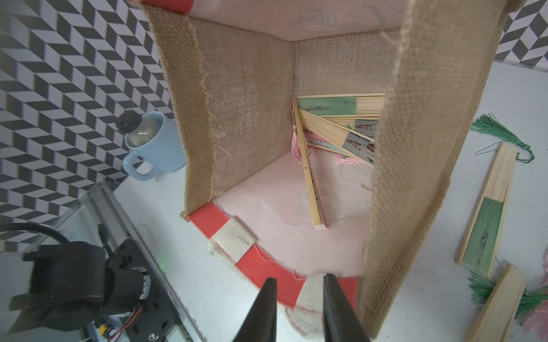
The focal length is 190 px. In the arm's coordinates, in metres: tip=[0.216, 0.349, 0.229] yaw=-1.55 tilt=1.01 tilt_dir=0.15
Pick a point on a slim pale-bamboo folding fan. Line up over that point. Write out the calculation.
Slim pale-bamboo folding fan: at (480, 242)
Spot straight below the gripper: (308, 292)
Gap right in the picture ≈ 0.236 m
Gap up in the picture ≈ 0.055 m
Picture right, in the arm's axes = (cos(yaw), sin(yaw)) = (cos(-1.55), sin(-1.55)) = (0.021, -1.000)
Picture up, in the arm's axes = (-sin(yaw), cos(yaw)) = (1.000, 0.021)
Move = gap right * picture right + gap up * picture up = 0.236 * (0.021, -1.000) + 0.055 * (1.000, 0.021) = (0.060, -0.235) m
Target = tip + move = (0.216, 0.349) + (0.060, -0.235) = (0.276, 0.114) m
Distance to move = sqrt(0.060^2 + (-0.235)^2) = 0.243 m
Already lined up (within 0.02 m)? 0.243 >= 0.02, so no
